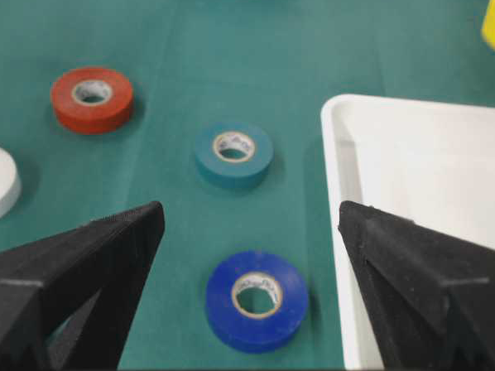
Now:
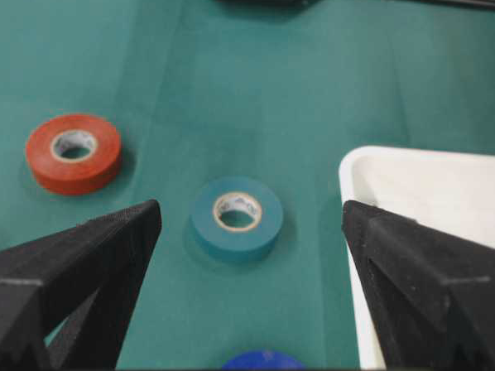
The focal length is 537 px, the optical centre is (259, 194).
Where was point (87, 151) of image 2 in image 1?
[103, 97]
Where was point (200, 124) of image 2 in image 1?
[201, 79]
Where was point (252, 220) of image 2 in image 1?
[246, 154]
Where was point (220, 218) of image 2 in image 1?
[219, 152]
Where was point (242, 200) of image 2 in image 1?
[238, 139]
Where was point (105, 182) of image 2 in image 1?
[119, 123]
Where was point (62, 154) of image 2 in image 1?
[82, 98]
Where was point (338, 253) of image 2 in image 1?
[319, 183]
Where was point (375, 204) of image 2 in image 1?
[352, 146]
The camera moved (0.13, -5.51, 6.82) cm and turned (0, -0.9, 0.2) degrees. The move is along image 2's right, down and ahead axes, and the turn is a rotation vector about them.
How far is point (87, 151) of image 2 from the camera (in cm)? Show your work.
Same point in image 1: (103, 97)
Lens distortion: small
Corrected for the turn = (103, 97) rotated by (0, 0.9, -0.2) degrees = (112, 98)
Parallax in y = 98 - 151 = -53 px
Pixels from centre = 98 - 194 = -96 px
Depth = (focal length · move down - pixels from centre · move ahead) / parallax = (537 · (-5.51) - (-96) · 6.82) / (-53) = (-2958.87 - (-654.72)) / (-53) = -2304.15 / (-53) = 43.5 cm
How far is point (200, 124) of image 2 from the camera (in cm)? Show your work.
Same point in image 1: (201, 79)
Lens distortion: small
Corrected for the turn = (201, 79) rotated by (0, 0.9, -0.2) degrees = (209, 79)
Parallax in y = 79 - 124 = -45 px
Pixels from centre = 79 - 194 = -115 px
Depth = (focal length · move down - pixels from centre · move ahead) / parallax = (537 · (-5.51) - (-115) · 6.82) / (-45) = (-2958.87 - (-784.3)) / (-45) = -2174.57 / (-45) = 48.3 cm
